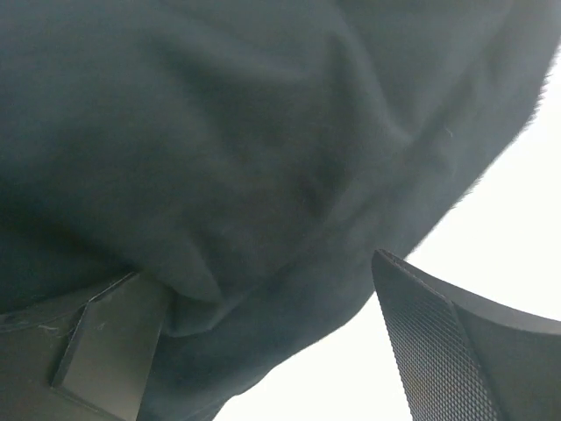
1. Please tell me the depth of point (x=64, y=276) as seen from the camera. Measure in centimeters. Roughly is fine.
Maybe 10cm.
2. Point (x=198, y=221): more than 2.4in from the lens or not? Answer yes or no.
Yes
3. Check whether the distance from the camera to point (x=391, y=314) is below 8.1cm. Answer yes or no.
No
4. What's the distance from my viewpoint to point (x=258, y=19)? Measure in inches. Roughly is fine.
It's roughly 4in from the lens.
